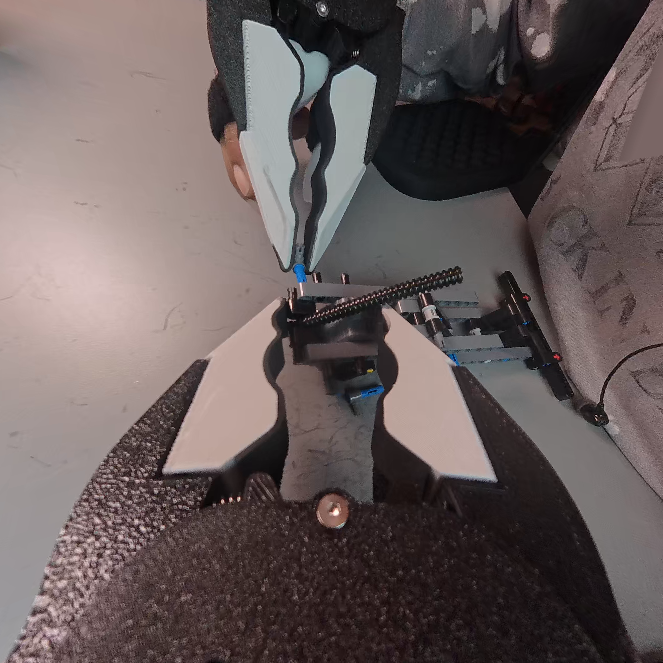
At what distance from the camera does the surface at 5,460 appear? Around 13.7 centimeters.
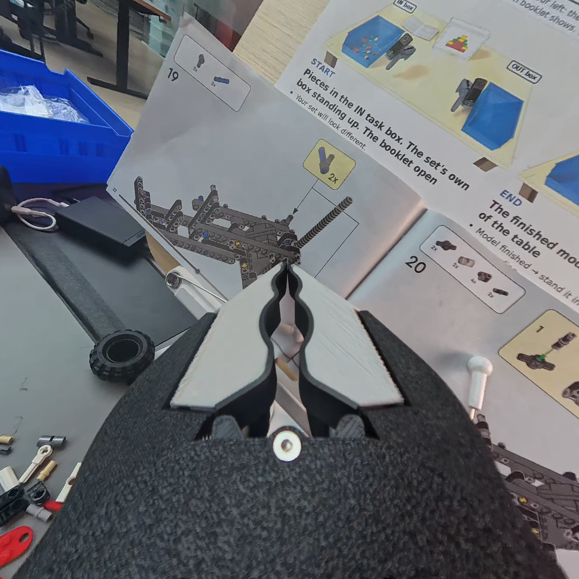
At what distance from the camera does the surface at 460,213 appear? Around 13.1 centimeters.
